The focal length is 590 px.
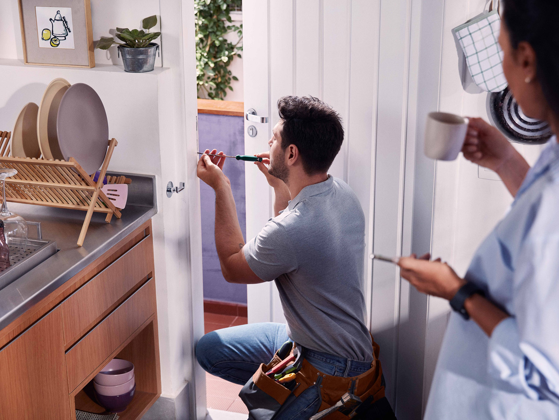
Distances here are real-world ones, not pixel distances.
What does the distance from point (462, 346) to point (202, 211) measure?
2.19 metres

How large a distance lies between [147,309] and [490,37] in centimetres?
141

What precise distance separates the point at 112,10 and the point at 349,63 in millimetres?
784

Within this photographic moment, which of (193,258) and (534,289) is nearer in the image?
(534,289)

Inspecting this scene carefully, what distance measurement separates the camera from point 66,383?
1.60 metres

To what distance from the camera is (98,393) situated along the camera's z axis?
6.61ft

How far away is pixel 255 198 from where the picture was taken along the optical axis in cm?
230

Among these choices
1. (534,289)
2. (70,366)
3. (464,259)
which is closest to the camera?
(534,289)

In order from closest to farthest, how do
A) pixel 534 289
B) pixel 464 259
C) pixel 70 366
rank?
pixel 534 289, pixel 70 366, pixel 464 259

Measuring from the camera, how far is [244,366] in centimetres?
214

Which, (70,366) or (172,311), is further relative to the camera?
(172,311)

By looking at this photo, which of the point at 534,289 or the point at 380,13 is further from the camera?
the point at 380,13

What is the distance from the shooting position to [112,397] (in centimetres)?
200

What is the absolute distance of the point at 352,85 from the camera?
198 cm

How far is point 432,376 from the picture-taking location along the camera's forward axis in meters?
2.08

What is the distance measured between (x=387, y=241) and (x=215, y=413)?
104 centimetres

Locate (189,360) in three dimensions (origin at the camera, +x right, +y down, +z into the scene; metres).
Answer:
(-0.35, 0.58, 2.28)

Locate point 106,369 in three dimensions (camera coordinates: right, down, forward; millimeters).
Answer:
(-631, 581, 2144)

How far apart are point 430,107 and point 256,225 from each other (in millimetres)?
821

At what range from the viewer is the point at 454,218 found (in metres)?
1.93

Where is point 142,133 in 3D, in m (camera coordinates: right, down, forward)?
(-0.45, -0.25, 1.93)

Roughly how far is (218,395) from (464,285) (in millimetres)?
1851

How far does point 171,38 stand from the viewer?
1874mm
